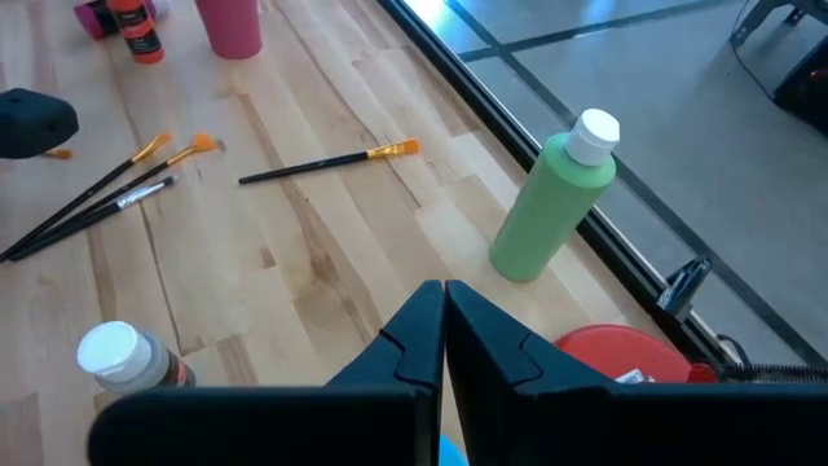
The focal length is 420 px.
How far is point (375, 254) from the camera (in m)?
0.374
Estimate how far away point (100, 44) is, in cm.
48.5
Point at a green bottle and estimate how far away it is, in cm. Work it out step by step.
Location: (551, 201)
Edge pixels: (529, 174), (584, 216)
Size in the image = √((584 − 529)² + (216 − 174)²) = 69 px
Real size ≈ 4.7 cm
Depth = focal length × real size / size in the image = 420 × 4.7 / 69 = 28.6 cm
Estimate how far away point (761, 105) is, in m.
2.059
